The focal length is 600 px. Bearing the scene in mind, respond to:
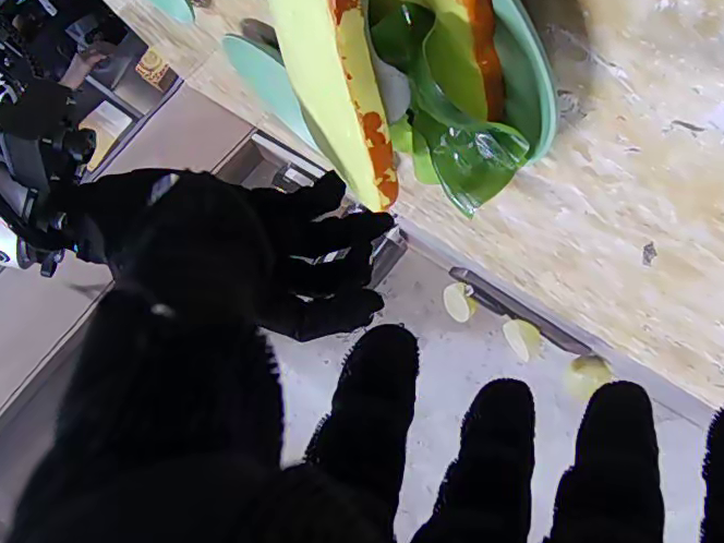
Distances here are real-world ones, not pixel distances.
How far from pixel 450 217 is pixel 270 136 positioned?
0.386 m

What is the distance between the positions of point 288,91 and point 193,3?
0.118 meters

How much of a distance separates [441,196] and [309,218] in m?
0.176

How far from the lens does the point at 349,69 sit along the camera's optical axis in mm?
238

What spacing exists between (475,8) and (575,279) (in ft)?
0.875

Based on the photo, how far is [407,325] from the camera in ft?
2.204

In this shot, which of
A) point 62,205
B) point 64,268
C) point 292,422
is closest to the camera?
point 62,205

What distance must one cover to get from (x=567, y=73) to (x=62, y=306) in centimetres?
78.9

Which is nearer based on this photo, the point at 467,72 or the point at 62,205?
the point at 467,72

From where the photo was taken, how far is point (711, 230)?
0.823ft

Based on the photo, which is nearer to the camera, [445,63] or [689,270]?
[445,63]

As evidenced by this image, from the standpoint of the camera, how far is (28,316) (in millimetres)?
859

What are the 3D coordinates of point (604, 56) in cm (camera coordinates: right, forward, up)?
(8.9, 20.9, 7.9)

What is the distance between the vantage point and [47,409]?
792 millimetres

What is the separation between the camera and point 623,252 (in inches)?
13.27

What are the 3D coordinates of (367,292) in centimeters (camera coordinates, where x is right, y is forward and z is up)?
(0.5, 35.5, -1.2)

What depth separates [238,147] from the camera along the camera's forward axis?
86.2 centimetres

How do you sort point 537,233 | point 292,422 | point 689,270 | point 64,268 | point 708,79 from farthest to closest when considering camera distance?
1. point 64,268
2. point 292,422
3. point 537,233
4. point 689,270
5. point 708,79

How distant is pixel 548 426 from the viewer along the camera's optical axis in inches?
22.03

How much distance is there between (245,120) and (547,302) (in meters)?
0.535

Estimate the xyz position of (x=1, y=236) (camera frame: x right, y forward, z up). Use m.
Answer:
(-0.180, 0.321, 0.018)

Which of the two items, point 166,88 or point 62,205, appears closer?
point 62,205

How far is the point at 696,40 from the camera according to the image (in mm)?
173
